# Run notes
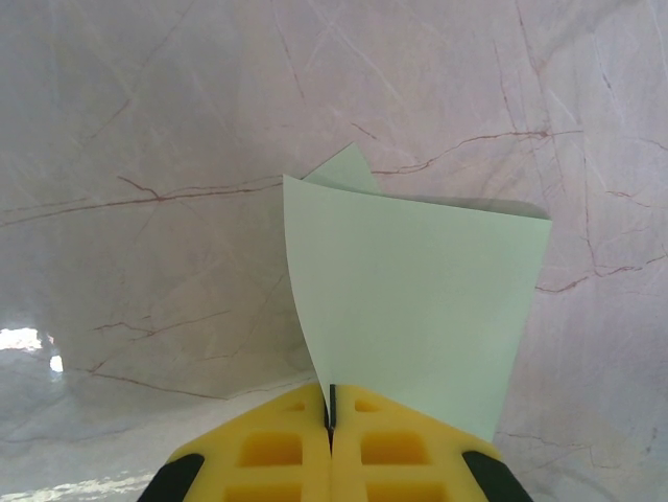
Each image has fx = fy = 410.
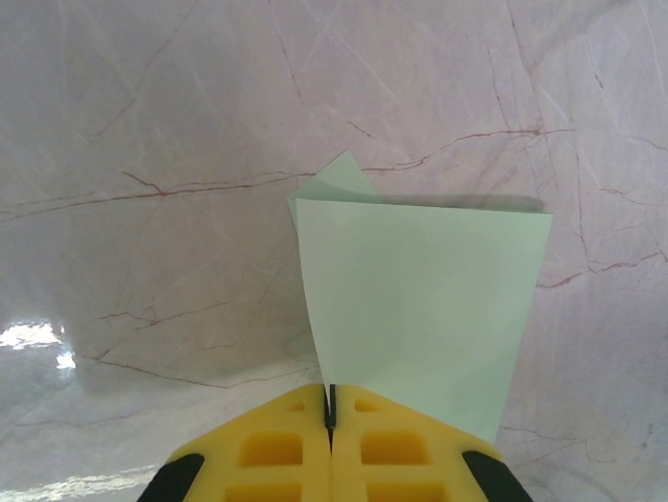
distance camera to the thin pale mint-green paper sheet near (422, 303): 114 millimeters
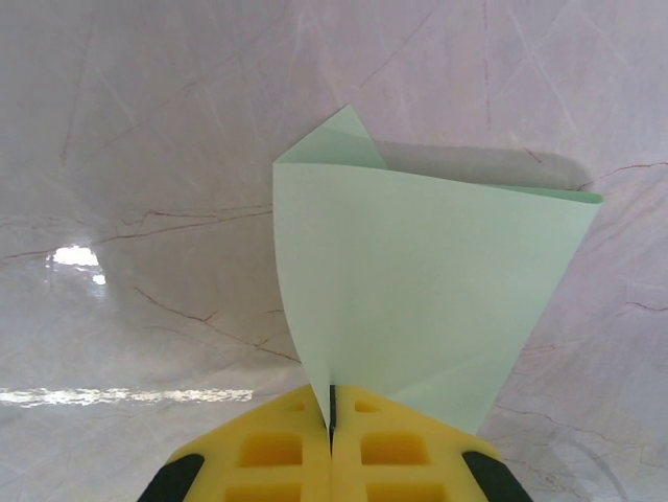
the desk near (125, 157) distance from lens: 70 millimeters
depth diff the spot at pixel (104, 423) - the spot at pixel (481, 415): -40 millimeters
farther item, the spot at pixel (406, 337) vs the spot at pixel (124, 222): The spot at pixel (406, 337)
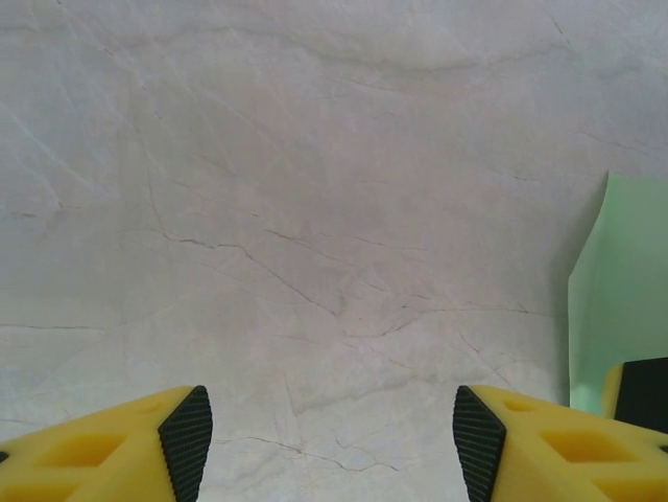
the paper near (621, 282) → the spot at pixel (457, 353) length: 125 millimeters
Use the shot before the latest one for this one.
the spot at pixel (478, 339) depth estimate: 115 millimeters
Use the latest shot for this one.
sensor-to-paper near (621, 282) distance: 257 millimeters
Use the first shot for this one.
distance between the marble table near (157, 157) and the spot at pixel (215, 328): 39 millimeters
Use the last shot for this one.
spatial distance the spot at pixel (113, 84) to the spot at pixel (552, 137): 256 millimeters
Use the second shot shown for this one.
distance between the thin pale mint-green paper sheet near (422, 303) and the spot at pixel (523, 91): 61 millimeters
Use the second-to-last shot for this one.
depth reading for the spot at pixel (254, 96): 71 millimeters
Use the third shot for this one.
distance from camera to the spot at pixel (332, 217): 86 millimeters
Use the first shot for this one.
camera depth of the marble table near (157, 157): 76 millimeters
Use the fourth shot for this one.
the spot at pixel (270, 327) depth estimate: 201 millimeters
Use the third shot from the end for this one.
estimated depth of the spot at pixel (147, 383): 95 millimeters
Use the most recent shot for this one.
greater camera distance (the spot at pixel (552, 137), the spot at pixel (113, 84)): The spot at pixel (552, 137)
